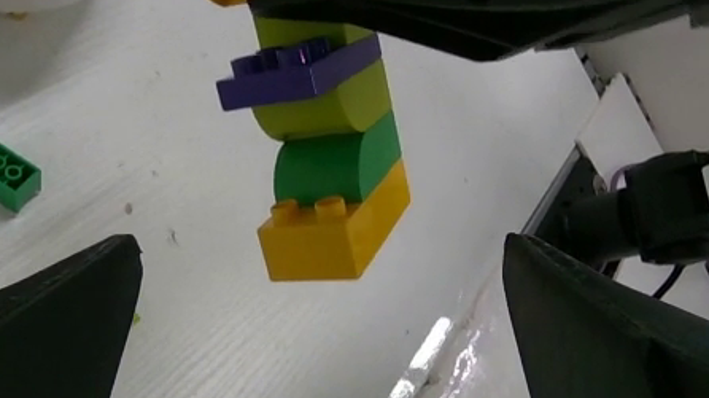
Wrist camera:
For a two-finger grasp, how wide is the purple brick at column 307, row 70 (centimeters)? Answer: 1.5 cm
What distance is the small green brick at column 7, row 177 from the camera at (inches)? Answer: 10.3 in
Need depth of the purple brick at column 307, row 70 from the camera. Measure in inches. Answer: 6.8 in
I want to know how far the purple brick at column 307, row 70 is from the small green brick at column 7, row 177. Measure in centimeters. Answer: 16.3 cm
